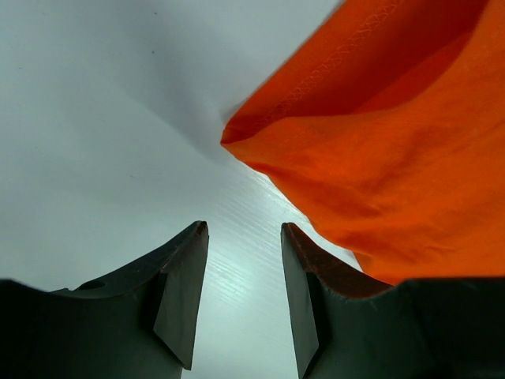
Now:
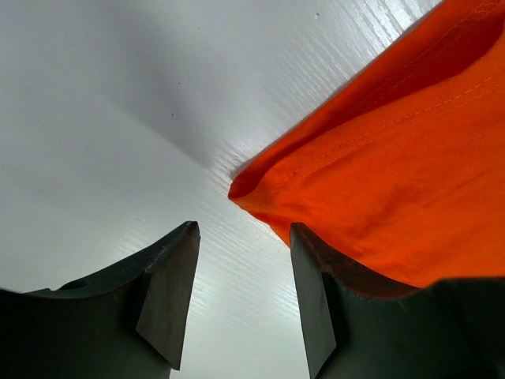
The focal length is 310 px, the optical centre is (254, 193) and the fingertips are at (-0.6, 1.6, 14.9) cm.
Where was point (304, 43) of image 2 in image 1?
out of view
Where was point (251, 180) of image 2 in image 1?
[244, 126]
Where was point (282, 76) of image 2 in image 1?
out of view
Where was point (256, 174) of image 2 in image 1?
[249, 119]
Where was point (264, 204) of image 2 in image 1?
[261, 154]
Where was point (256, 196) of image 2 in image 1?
[252, 144]
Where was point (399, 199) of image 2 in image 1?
[421, 143]
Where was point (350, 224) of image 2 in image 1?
[363, 177]
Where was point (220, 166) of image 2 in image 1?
[212, 110]
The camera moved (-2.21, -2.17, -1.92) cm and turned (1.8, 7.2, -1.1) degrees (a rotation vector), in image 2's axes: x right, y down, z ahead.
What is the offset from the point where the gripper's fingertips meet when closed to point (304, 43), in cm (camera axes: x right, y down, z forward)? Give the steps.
Same point in image 1: out of view, so can't triangulate
Depth by eye ≈ 13.9 cm
Right of the camera = (x - centre x) * depth / focal length = (304 - 254) * 13.9 / 310 = 2.2 cm
Down from the camera = (y - centre y) * depth / focal length = (43 - 193) * 13.9 / 310 = -6.7 cm
From the fingertips = (right, down, depth) - fingertips = (2.2, -6.7, 13.9) - (-0.6, 1.6, 14.9) = (2.8, -8.3, -1.0) cm
Between the fingers? no
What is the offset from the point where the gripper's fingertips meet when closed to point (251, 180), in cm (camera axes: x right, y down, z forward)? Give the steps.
Same point in image 1: (244, 126)
Lens distortion: small
Without the rotation = (244, 126) rotated by (-1.8, -7.2, 1.1) degrees = (206, 135)
Disparity in x = 206 - 251 = -45 px
Pixels from centre = 206 - 254 = -48 px
Depth = (focal length * move right - pixels from centre * move ahead) / disparity = (310 * (-2.21) - (-48) * (-1.92)) / (-45) = (-685.1 - 92.16) / (-45) = -777.26 / (-45) = 17.3 cm
Right of the camera = (x - centre x) * depth / focal length = (251 - 254) * 17.3 / 310 = -0.2 cm
Down from the camera = (y - centre y) * depth / focal length = (180 - 193) * 17.3 / 310 = -0.7 cm
From the fingertips = (right, down, depth) - fingertips = (-0.2, -0.7, 17.3) - (-0.6, 1.6, 14.9) = (0.4, -2.3, 2.4) cm
Between the fingers? no
